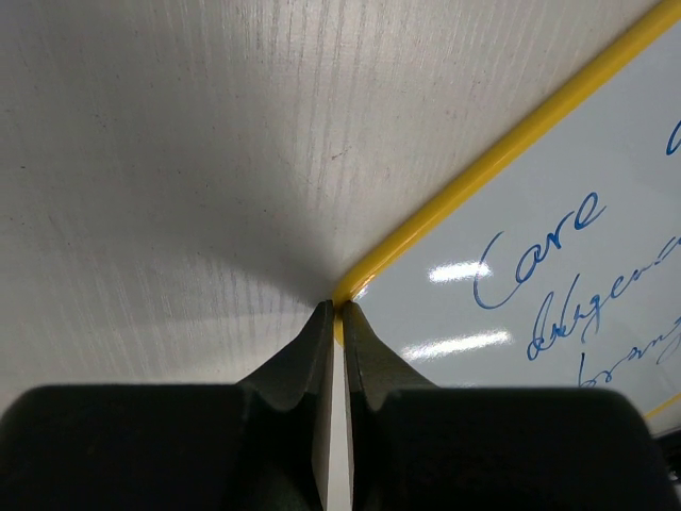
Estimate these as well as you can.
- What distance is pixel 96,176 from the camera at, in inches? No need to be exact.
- Maybe 4 inches.
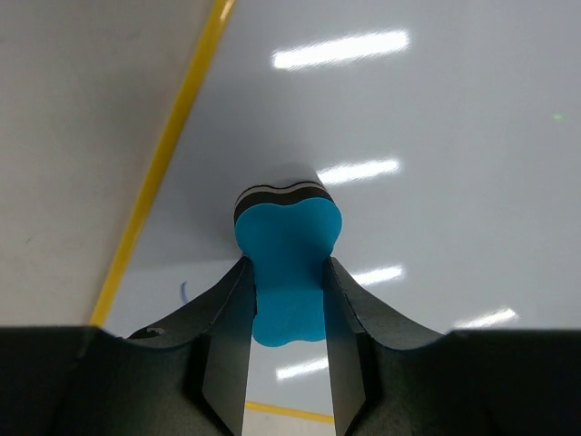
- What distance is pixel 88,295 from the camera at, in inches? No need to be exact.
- Maybe 6 inches.
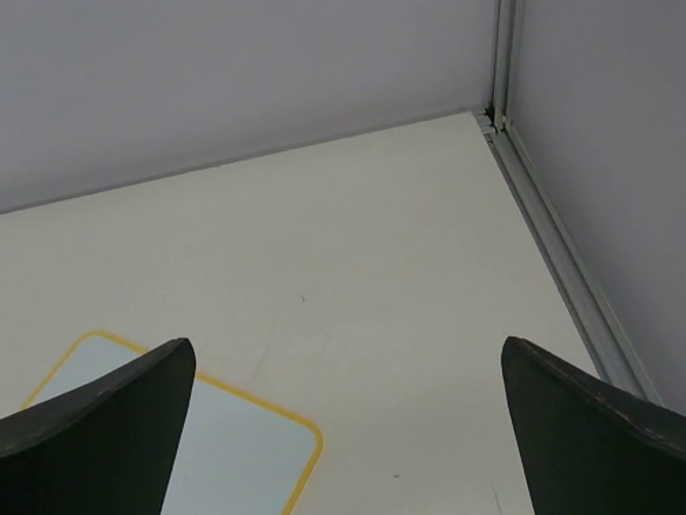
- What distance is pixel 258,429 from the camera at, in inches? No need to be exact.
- Maybe 22 inches.
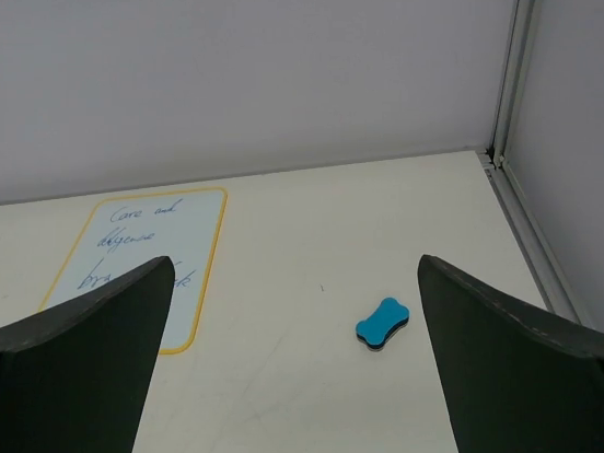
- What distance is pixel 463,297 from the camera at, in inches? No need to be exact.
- Maybe 4 inches.
